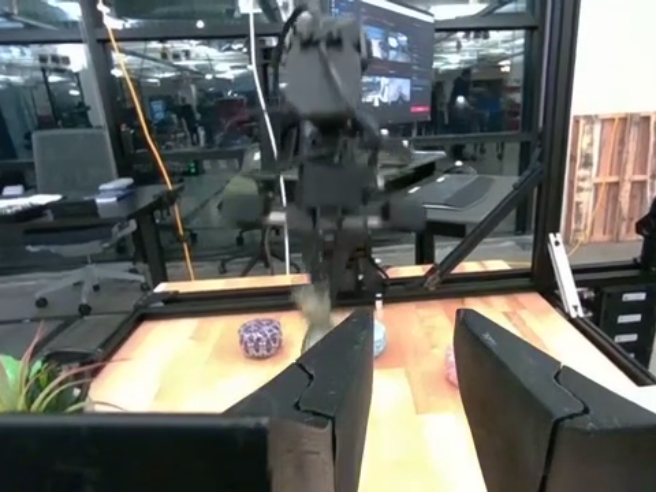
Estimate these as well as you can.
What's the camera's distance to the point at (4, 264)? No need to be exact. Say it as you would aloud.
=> Three hundred thirty-seven centimetres
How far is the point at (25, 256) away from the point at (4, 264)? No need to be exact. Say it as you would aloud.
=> Sixteen centimetres
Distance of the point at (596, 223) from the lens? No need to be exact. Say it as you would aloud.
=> Three hundred forty-one centimetres
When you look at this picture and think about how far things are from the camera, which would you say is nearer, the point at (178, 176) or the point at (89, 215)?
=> The point at (89, 215)
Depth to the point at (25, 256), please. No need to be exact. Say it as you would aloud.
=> Three hundred thirty-six centimetres
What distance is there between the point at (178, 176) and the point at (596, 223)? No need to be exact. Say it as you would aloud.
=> Three hundred thirty-seven centimetres
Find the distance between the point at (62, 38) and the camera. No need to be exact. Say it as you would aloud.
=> Three hundred twenty-six centimetres
